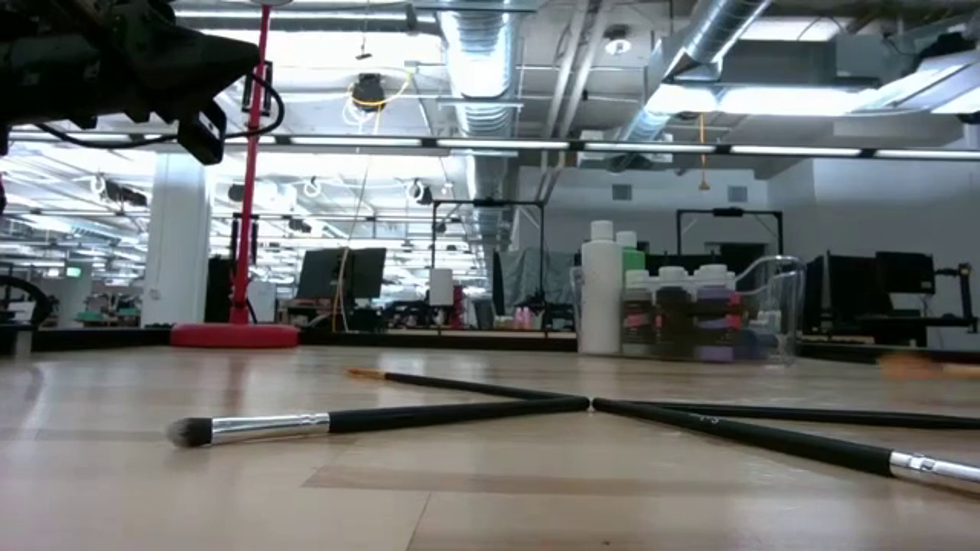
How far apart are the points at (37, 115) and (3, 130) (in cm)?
4.2
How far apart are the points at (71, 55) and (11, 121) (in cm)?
8.4
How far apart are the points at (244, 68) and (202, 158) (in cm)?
10.3
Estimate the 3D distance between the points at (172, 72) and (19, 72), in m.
0.101
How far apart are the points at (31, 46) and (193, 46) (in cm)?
10.3
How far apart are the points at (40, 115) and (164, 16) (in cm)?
12.0
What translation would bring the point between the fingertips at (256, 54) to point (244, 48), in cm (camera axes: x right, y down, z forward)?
-0.6, -0.2, -0.5
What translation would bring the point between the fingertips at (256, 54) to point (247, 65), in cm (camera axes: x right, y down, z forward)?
-0.6, 0.8, -0.1
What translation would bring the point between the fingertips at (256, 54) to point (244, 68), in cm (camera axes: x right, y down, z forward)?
-0.9, 1.0, 0.0
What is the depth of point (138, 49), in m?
0.330
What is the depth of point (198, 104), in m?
0.372
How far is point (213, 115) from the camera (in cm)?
45.3
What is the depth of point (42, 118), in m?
0.367
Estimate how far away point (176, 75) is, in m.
0.345
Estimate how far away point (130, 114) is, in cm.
36.8
